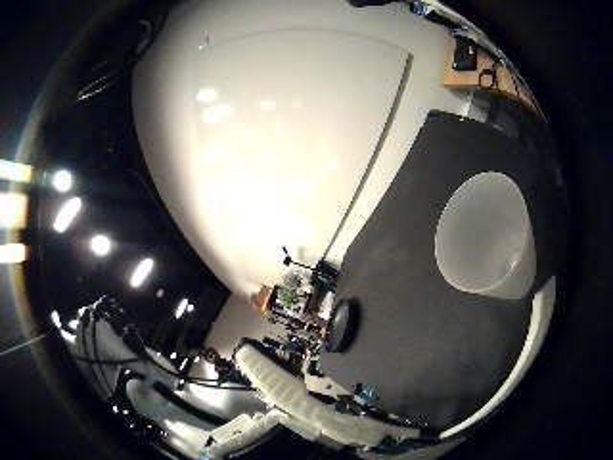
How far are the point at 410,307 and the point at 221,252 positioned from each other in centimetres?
277.7

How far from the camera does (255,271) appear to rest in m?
2.46

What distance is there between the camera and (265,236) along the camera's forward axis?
61.47 inches

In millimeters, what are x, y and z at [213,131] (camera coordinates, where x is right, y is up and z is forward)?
(-661, 711, 848)

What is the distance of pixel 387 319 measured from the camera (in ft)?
1.10

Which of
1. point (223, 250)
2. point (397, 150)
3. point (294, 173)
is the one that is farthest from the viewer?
point (223, 250)

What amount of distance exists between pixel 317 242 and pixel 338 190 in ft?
1.91

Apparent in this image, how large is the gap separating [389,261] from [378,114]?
0.63 m

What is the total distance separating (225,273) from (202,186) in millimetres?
2787

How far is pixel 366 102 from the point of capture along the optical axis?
48.3 centimetres

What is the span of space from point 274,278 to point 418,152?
2.48 metres

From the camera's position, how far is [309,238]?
52.27 inches

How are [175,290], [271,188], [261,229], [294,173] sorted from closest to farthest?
[294,173], [271,188], [261,229], [175,290]

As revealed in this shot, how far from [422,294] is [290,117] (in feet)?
2.95

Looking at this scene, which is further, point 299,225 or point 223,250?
point 223,250

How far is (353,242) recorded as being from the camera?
3.597 ft

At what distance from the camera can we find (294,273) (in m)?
1.96

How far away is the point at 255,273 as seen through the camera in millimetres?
2528

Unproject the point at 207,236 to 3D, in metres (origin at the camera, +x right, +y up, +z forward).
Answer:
(-1.582, -0.156, 2.170)

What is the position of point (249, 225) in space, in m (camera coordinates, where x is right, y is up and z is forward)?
(-0.564, 0.022, 1.506)

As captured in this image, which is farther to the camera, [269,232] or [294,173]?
[269,232]

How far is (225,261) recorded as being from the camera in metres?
2.73

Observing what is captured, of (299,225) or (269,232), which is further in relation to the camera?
(269,232)
